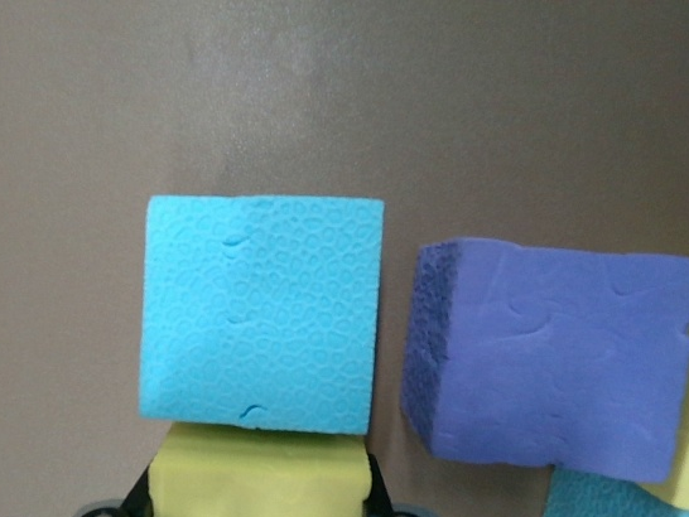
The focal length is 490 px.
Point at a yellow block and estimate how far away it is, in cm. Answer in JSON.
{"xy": [259, 511], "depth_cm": 12.9}
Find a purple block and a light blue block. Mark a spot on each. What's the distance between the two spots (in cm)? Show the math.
Purple block: pixel (548, 353), depth ≈ 12.2 cm
Light blue block: pixel (261, 286), depth ≈ 12.2 cm
Offset in the image plane ≈ 7.4 cm
Depth offset = 12.2 - 12.2 = 0.0 cm
Distance = √(offset in the image plane² + depth offset²) = √(7.4² + 0.0²) = 7.4 cm
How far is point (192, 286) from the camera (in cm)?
12.3
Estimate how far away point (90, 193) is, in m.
0.18
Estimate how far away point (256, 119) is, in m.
0.18
